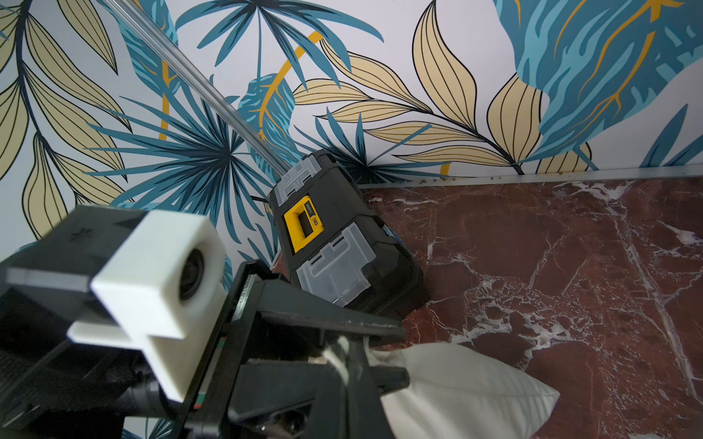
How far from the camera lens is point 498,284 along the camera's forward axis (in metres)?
0.426

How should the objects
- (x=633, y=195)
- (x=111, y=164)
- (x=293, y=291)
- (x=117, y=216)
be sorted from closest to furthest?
(x=117, y=216) → (x=293, y=291) → (x=633, y=195) → (x=111, y=164)

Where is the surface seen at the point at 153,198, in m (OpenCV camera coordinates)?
(-0.453, -0.038, 0.583)

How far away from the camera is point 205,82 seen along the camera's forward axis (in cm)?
64.6

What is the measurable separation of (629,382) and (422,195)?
416 mm

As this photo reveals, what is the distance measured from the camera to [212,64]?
23.46 inches

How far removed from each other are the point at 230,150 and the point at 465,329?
72.1 cm

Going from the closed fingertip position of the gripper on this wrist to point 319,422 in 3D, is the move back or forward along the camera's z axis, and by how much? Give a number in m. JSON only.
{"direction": "back", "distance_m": 0.035}

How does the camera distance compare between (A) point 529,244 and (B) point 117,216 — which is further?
(A) point 529,244

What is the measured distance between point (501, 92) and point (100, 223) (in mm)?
513

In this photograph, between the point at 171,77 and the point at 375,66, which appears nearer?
the point at 375,66

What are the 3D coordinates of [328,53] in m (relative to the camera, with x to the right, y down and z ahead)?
(-0.032, -0.287, 0.469)

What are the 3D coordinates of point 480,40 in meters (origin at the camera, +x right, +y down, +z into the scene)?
(0.200, -0.242, 0.366)

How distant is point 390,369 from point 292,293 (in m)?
0.062

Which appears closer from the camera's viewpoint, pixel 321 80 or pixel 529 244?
pixel 529 244

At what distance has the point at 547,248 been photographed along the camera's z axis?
41.5 cm

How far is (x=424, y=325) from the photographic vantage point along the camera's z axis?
45.3 centimetres

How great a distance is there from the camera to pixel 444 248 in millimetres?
508

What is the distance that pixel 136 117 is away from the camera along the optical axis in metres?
0.556

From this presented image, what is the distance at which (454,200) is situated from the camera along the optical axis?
554 millimetres

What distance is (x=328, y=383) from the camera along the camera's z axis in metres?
0.072

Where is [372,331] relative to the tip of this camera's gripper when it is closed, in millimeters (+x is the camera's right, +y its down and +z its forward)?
(13, 7, 35)

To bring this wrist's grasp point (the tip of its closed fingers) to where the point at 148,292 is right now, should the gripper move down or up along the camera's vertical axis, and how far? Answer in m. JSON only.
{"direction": "up", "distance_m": 0.030}

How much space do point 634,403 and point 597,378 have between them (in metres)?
0.033

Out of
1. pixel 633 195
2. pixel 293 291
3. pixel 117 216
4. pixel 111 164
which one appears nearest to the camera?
pixel 117 216

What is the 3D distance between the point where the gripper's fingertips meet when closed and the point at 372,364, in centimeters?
3.2

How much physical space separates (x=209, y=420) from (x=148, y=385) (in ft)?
0.226
